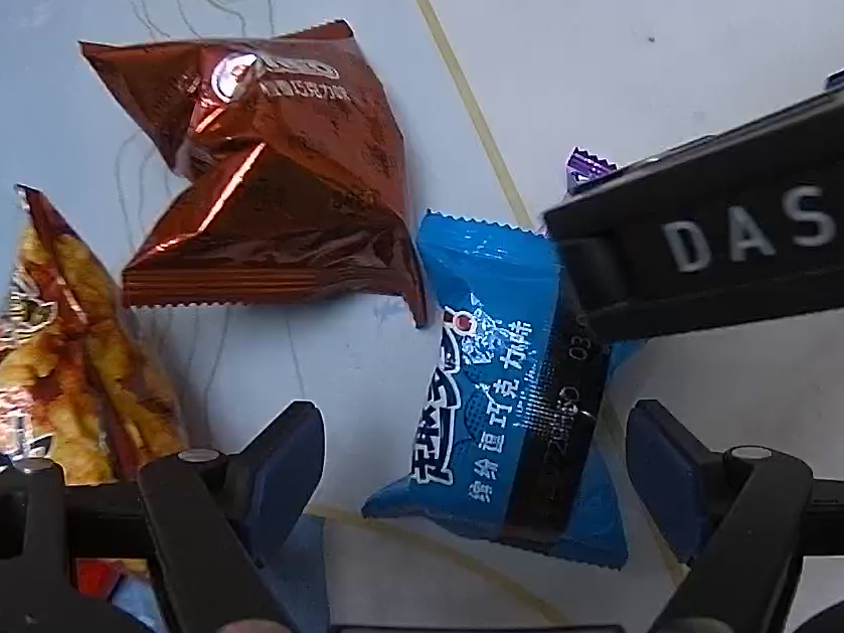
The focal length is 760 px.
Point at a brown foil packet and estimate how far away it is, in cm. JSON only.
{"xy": [285, 136], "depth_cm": 17.0}
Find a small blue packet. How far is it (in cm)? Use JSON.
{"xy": [503, 463], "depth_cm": 16.5}
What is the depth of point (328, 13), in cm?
24.4
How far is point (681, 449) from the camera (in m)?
0.111
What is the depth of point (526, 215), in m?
0.220
